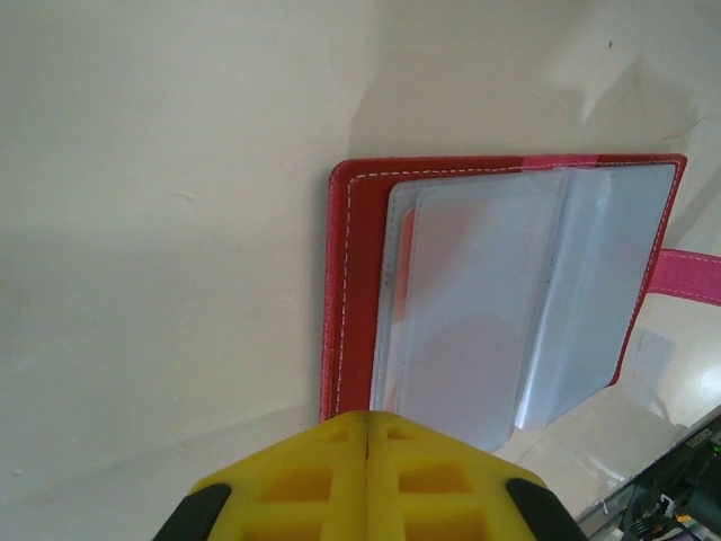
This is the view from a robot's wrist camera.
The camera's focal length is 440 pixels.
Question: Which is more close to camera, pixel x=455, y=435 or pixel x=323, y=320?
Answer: pixel x=323, y=320

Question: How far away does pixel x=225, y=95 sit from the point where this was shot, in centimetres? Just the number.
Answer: 7.4

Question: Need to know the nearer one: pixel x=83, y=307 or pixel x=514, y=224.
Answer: pixel x=83, y=307

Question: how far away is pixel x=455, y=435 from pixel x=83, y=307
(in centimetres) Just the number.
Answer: 10.9

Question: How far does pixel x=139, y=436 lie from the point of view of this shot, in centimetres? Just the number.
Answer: 8.6

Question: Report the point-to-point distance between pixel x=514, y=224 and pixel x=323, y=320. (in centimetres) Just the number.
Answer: 5.7

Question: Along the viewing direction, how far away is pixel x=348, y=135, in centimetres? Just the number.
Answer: 9.0

